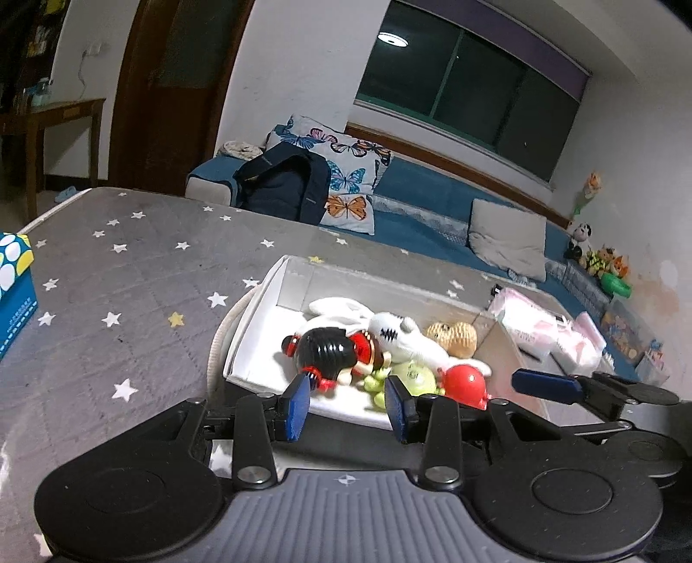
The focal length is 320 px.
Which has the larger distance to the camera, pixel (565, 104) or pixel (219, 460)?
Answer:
Of pixel (565, 104) and pixel (219, 460), the one with the larger depth is pixel (565, 104).
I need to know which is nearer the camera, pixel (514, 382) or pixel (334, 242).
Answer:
Comparing how far pixel (514, 382) and pixel (334, 242) are from the camera, the nearer is pixel (514, 382).
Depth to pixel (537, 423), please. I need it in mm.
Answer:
The camera is separated from pixel (537, 423) by 76 millimeters.
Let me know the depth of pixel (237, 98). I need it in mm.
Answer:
From where the picture was taken, pixel (237, 98) is about 1598 millimeters away.
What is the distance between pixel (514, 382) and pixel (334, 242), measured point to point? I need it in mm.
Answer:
The Euclidean distance from pixel (514, 382) to pixel (334, 242) measures 433 millimeters.
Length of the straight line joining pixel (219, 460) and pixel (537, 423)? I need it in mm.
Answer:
A straight line from pixel (219, 460) to pixel (537, 423) would be 218 millimeters long.
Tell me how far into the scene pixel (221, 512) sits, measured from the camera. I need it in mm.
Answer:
Pixel (221, 512) sits 49 millimeters from the camera.
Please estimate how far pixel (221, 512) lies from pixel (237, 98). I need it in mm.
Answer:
The actual distance between pixel (221, 512) and pixel (237, 98) is close to 2129 millimeters.
